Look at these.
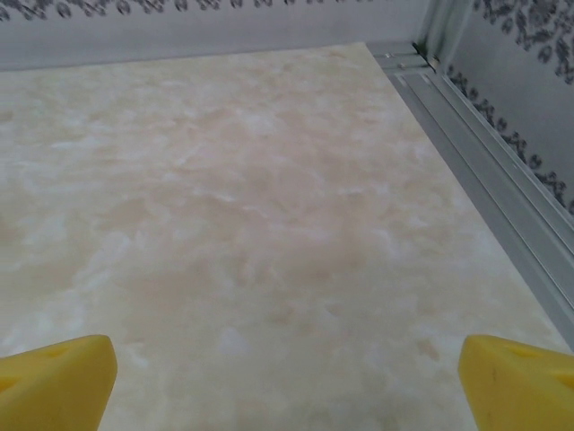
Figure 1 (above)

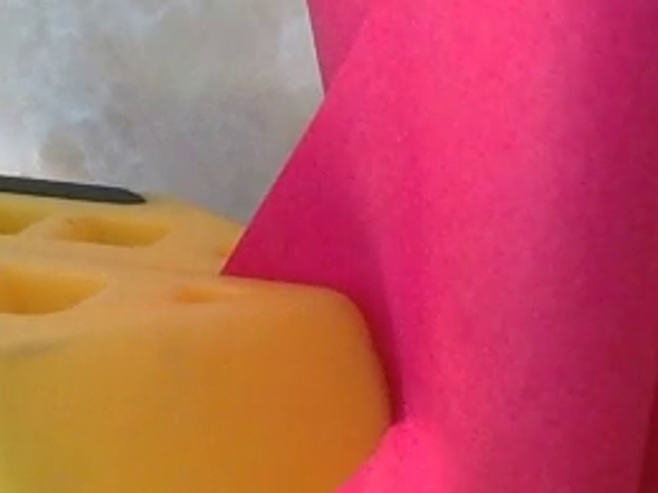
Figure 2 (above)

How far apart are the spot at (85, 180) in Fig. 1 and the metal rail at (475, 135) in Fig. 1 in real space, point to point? roughly 340 mm
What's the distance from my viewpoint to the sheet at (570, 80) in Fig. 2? Roughly 67 mm from the viewpoint.
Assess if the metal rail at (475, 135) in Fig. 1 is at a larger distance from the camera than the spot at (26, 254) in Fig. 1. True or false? True.
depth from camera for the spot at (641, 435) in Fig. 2 The camera is 76 mm from the spot at (641, 435) in Fig. 2.
